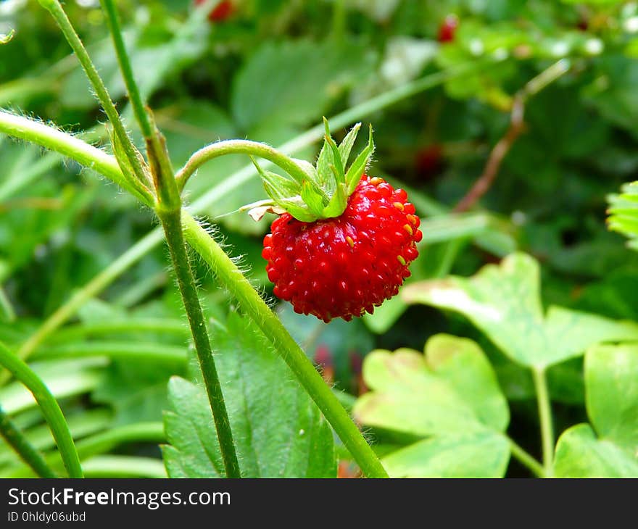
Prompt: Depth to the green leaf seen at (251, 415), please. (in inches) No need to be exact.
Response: Close to 4 inches.

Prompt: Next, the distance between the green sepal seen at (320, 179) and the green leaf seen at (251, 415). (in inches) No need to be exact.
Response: Roughly 1 inch.

